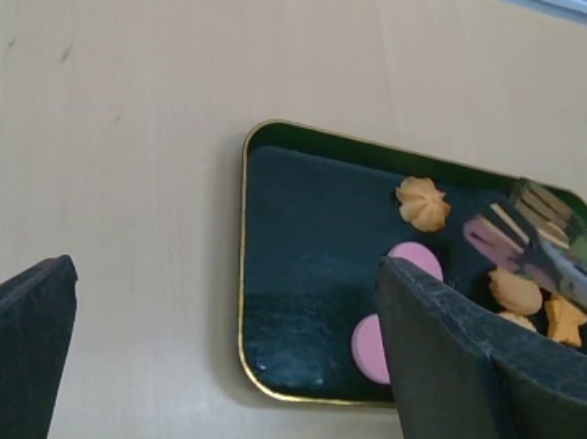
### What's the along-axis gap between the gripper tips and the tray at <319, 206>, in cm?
19.2

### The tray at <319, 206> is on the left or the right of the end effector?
right

